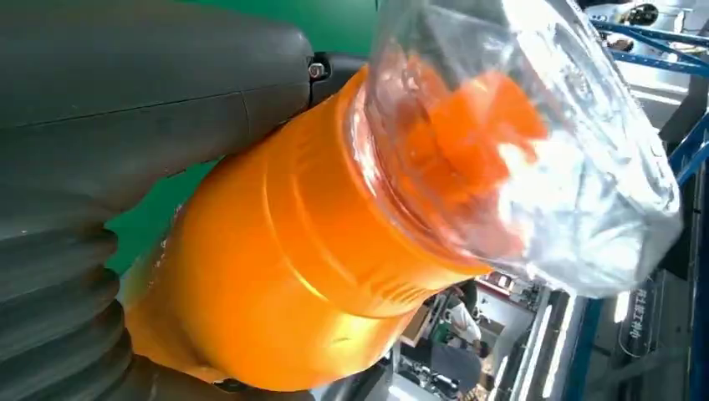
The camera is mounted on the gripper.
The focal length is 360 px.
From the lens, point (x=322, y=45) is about 49.8 cm away.
